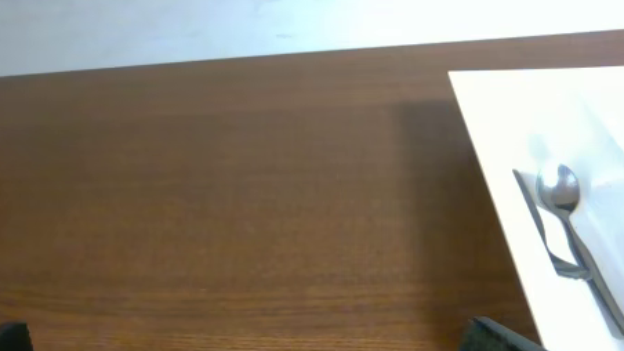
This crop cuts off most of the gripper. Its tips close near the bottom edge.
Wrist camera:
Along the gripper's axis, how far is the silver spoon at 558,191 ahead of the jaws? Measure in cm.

The approach depth from the fingertips to the silver spoon at 558,191 is about 21.7 centimeters.

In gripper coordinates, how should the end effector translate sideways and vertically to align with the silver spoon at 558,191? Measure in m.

To line the gripper up with the silver spoon at 558,191 in its own frame, it should move 0.225 meters to the right and 0.074 meters down.

